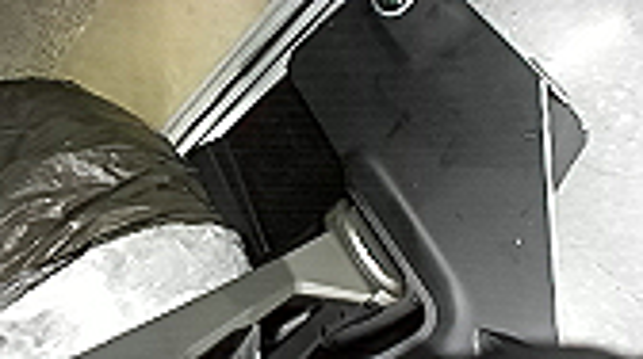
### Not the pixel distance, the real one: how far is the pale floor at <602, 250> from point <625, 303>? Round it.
approximately 10 centimeters

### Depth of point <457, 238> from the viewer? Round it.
approximately 38 centimeters

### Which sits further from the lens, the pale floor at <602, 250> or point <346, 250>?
the pale floor at <602, 250>

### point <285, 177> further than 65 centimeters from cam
no

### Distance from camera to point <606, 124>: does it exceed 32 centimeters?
yes

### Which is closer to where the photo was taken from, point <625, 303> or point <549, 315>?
point <549, 315>

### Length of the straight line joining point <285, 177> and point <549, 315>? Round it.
approximately 35 centimeters

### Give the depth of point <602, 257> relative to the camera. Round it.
approximately 56 centimeters

